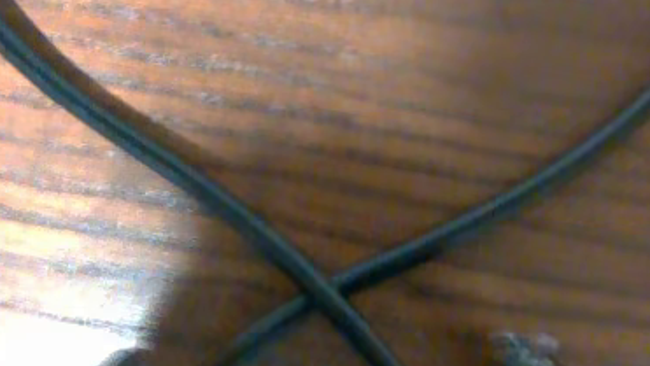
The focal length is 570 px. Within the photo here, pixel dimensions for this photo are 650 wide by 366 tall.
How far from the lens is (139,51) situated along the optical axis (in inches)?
3.91

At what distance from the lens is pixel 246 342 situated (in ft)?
0.32

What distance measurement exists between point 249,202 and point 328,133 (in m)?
0.02

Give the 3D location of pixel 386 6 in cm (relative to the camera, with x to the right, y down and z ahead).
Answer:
(1.1, -3.1, 10.0)

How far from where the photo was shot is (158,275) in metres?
0.10

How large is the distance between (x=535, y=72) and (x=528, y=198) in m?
0.02

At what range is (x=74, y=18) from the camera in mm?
99

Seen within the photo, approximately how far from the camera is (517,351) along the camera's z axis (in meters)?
0.09

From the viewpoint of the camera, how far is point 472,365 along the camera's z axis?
99mm

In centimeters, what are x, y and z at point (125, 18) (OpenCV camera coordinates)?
(-3.5, -2.9, 9.9)

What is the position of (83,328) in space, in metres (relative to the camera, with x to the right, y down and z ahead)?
(-0.042, 0.026, 0.098)

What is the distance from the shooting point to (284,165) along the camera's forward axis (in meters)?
0.10

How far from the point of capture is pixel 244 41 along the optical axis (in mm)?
100

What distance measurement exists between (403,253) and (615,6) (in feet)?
0.19

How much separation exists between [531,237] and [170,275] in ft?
0.21

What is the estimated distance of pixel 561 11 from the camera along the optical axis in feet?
0.33

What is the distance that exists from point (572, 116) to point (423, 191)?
1.14 inches

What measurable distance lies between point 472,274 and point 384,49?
42mm
